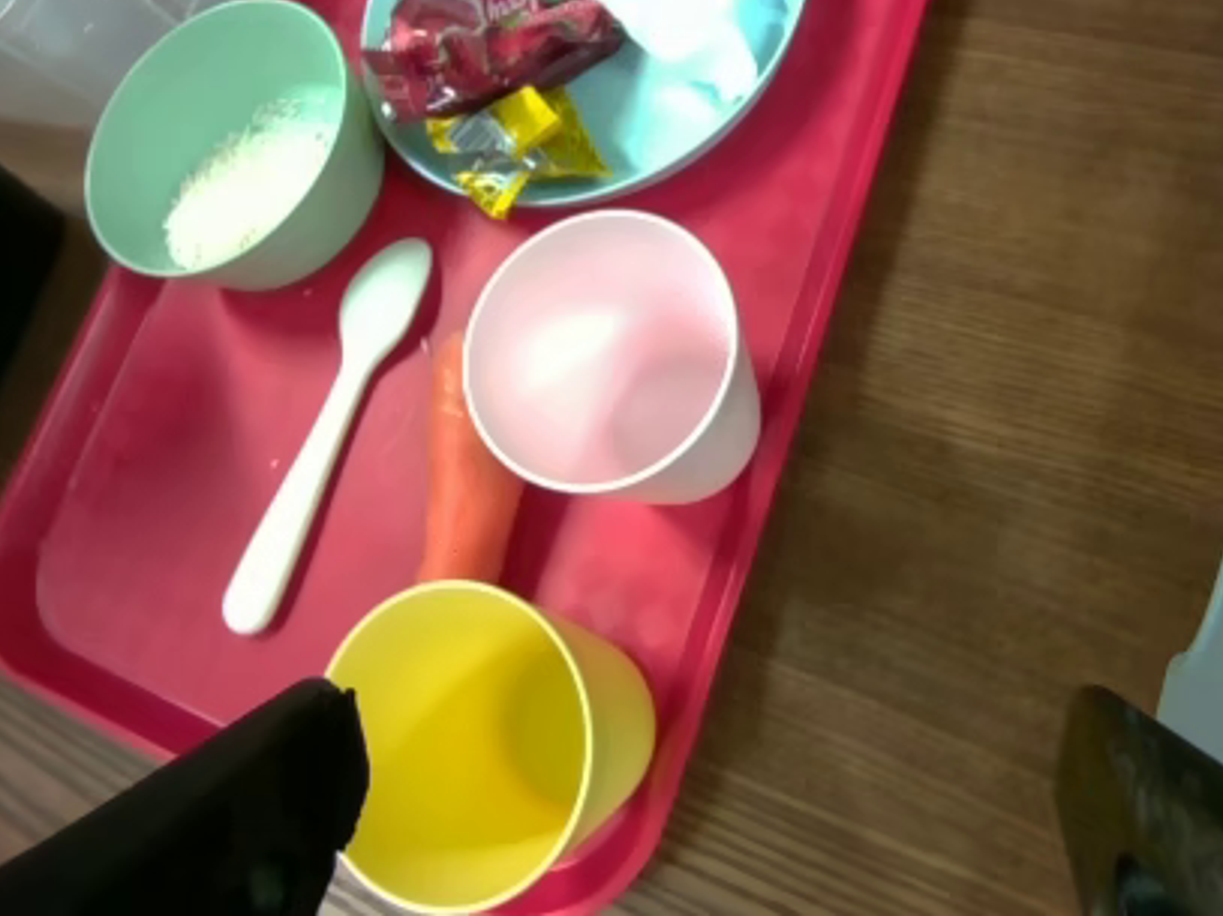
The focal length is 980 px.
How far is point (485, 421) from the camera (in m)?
0.26
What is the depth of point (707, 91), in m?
0.36
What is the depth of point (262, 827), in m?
0.08
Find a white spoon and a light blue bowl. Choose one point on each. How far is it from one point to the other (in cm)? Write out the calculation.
White spoon: pixel (392, 280), depth ~ 37.1 cm
Light blue bowl: pixel (653, 118), depth ~ 36.6 cm
Difference in the image plane ~ 11.7 cm
Depth difference = 37.1 - 36.6 = 0.5 cm
Total distance = sqrt(difference in the image plane**2 + depth difference**2) = sqrt(11.7**2 + 0.5**2) = 11.7 cm
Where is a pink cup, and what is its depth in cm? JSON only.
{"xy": [605, 358], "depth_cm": 32.3}
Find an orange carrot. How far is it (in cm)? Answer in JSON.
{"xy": [473, 482], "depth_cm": 31.2}
